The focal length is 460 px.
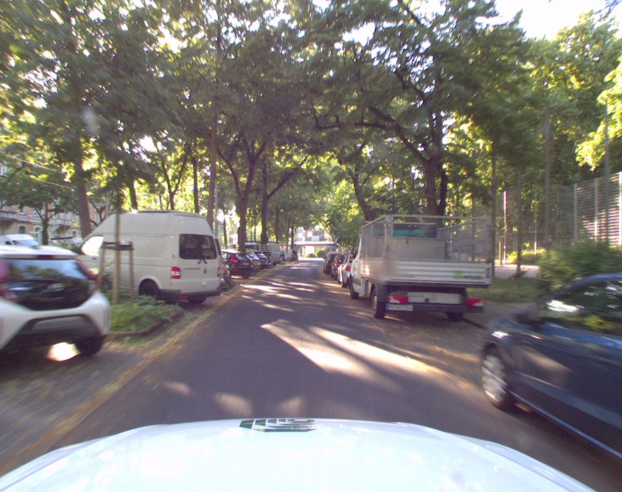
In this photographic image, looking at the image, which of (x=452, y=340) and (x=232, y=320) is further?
(x=232, y=320)

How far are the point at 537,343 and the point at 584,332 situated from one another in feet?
1.91

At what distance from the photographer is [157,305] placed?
900 centimetres

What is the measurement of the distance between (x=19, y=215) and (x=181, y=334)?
55.6 m

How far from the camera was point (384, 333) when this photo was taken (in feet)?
28.1

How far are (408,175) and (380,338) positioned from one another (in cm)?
1900

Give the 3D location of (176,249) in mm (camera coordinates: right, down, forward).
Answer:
(-3352, 86, 10987)

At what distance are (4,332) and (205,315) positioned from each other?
566 centimetres

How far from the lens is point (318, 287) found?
18983 millimetres

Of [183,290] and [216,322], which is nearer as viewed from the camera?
[216,322]

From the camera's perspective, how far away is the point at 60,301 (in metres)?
5.47

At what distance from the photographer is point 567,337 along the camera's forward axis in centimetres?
355

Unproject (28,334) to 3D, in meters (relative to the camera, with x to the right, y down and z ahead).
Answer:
(-3.34, 1.02, 5.11)

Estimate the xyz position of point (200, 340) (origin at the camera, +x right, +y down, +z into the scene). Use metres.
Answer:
(-1.92, 1.58, 7.63)

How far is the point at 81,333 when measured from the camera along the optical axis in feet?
18.4

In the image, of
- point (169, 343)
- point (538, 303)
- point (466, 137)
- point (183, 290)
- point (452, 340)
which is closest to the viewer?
point (538, 303)

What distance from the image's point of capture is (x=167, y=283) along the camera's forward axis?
10.9m

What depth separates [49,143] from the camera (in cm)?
823

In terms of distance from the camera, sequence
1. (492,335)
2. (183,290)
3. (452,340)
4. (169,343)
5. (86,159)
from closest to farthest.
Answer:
(492,335), (169,343), (452,340), (86,159), (183,290)

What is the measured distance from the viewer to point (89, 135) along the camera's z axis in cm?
777

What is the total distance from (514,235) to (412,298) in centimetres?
1135

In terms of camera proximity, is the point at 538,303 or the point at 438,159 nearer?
the point at 538,303

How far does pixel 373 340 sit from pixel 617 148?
3252 cm
